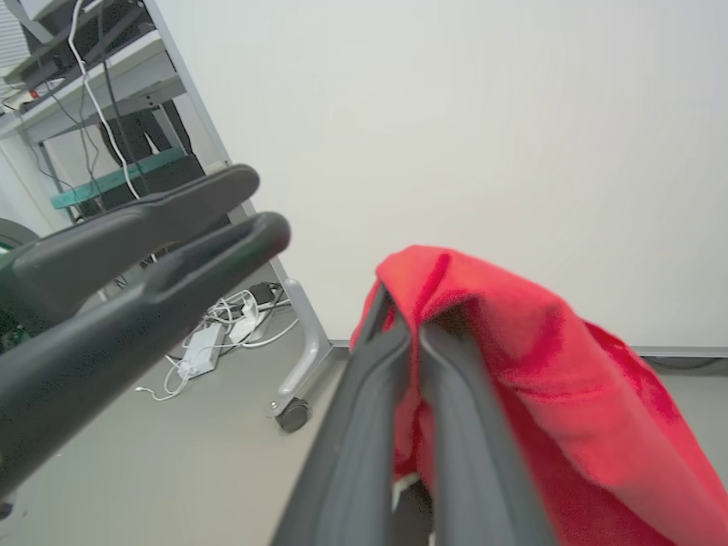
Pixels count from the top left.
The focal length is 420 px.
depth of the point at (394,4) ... 0.526 meters
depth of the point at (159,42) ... 0.867 meters
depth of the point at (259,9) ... 0.620 meters
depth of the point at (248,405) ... 1.026 meters
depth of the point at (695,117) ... 0.428 meters
